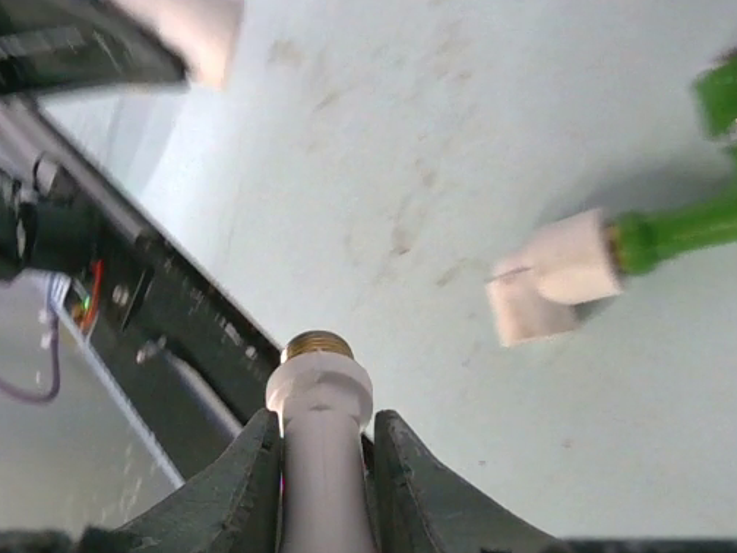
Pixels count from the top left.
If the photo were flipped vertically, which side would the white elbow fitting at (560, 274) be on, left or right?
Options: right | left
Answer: right
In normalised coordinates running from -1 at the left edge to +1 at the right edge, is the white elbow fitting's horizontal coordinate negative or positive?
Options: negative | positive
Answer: positive
